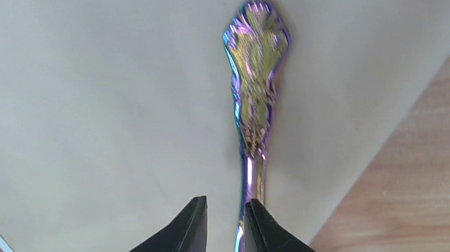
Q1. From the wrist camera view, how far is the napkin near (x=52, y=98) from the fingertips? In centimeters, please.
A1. About 10.6 cm.

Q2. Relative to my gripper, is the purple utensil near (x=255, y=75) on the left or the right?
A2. I'm going with right.

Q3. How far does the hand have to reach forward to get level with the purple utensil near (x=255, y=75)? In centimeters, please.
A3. The purple utensil near (x=255, y=75) is 3.9 cm ahead.

